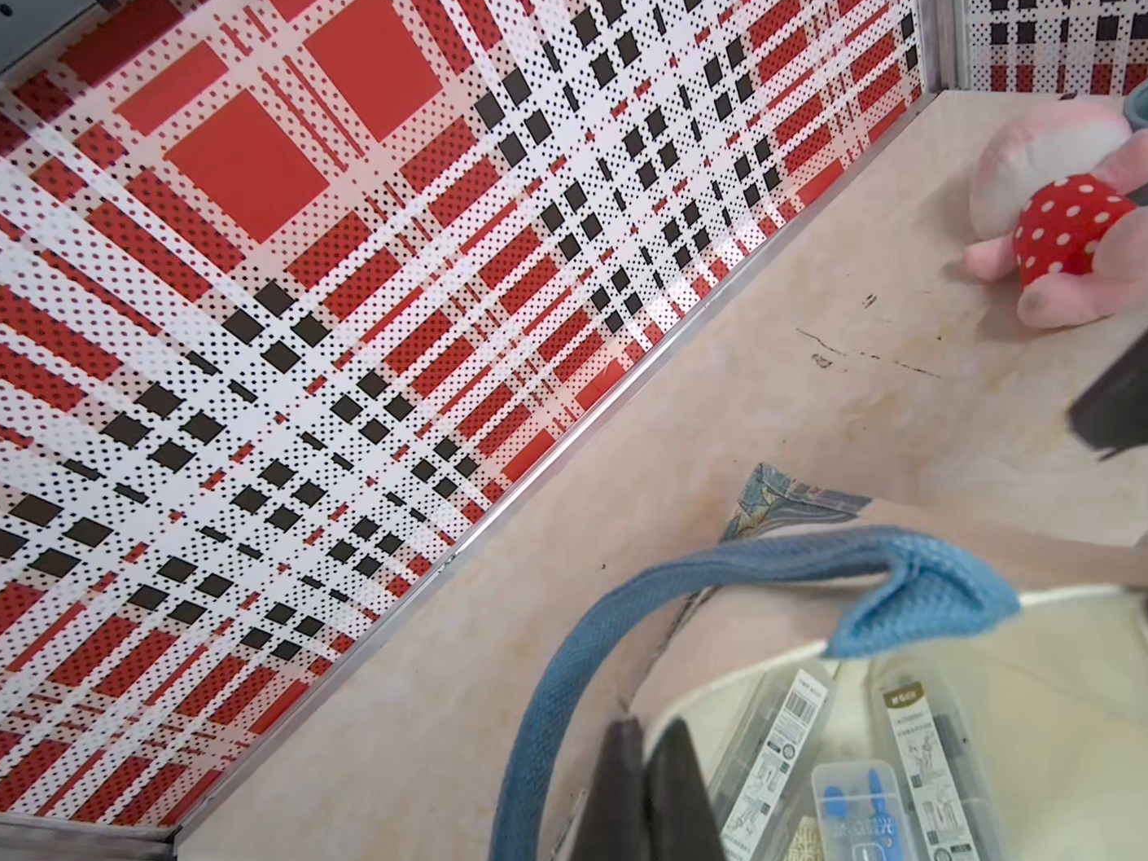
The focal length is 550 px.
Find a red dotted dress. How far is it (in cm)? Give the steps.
Position in the image: (1076, 208)
Opposite edges: (1026, 206), (1092, 253)
Size in the image = √((1092 - 1026)² + (253 - 206)²) = 81 px
Actual size ≈ 6.1 cm
Depth = focal length · actual size / size in the image = 550 · 6.1 / 81 = 41.4 cm
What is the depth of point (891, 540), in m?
0.102
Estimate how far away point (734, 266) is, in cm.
67.2
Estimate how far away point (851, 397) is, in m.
0.468
